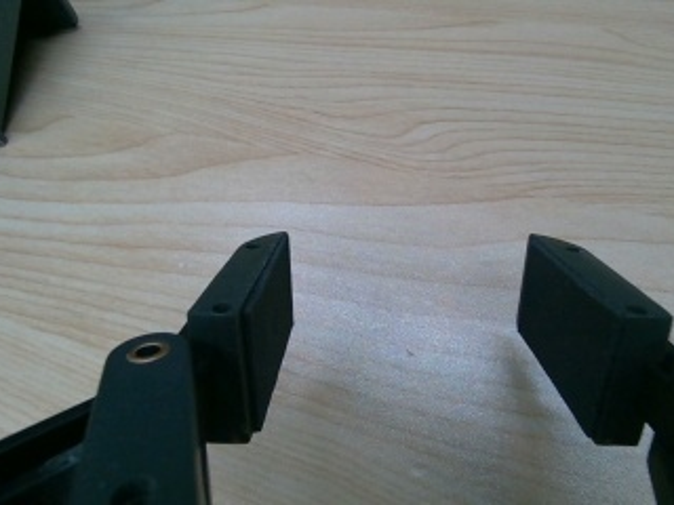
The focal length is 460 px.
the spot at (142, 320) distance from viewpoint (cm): 14.2
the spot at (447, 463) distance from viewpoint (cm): 10.7
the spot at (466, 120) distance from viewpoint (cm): 16.3
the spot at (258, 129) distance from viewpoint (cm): 17.7
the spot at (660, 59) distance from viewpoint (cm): 16.5
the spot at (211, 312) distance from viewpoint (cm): 7.3
